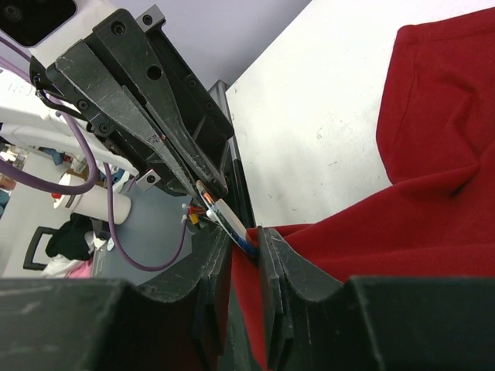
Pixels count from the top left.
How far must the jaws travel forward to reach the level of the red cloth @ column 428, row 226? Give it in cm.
I'd say 5.1 cm.
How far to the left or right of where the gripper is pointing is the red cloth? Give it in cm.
For the red cloth: 15.2 cm right.
